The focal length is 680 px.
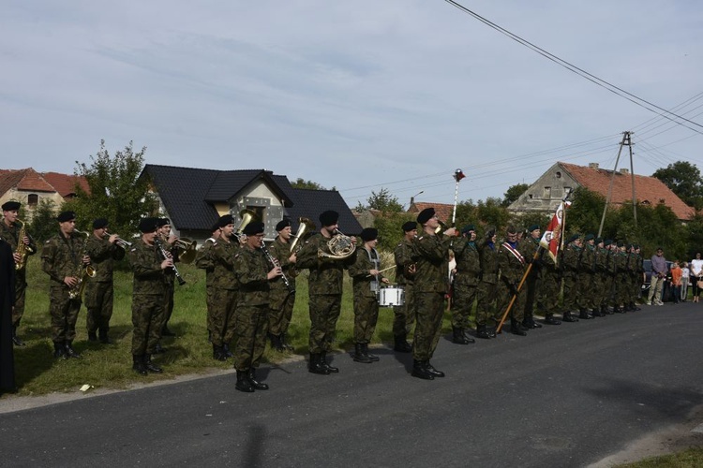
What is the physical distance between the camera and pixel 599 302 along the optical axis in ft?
61.4

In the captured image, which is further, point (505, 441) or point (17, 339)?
point (17, 339)

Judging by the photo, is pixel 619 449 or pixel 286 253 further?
pixel 286 253

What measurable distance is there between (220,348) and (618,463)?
6.33m

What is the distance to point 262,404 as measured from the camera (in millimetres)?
7992

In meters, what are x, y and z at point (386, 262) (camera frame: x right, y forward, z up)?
(1.19, 23.19, -0.97)

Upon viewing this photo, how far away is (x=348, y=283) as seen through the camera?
23812mm

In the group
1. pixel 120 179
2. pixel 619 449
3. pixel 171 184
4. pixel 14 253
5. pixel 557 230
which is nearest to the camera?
pixel 619 449

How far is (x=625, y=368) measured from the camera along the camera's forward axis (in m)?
11.0

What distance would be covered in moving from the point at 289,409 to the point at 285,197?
34.9 meters

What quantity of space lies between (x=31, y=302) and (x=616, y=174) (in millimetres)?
59627

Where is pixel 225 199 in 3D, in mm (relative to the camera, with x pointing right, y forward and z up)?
(-7485, 40500, 2031)

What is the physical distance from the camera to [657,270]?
77.1ft

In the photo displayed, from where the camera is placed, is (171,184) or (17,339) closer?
(17,339)

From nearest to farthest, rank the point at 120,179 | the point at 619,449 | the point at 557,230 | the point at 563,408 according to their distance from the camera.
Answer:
the point at 619,449 < the point at 563,408 < the point at 557,230 < the point at 120,179

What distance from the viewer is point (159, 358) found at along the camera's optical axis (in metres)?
10.5

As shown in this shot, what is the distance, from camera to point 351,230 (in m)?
46.6

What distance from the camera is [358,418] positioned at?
749 cm

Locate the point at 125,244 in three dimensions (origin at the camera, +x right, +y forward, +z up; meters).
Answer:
(-3.43, 10.34, -0.16)

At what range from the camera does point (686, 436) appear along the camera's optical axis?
7.33m

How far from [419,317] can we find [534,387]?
1828 mm

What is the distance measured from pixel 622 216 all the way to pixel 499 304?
1191 inches

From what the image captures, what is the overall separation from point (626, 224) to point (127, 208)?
28.7 metres
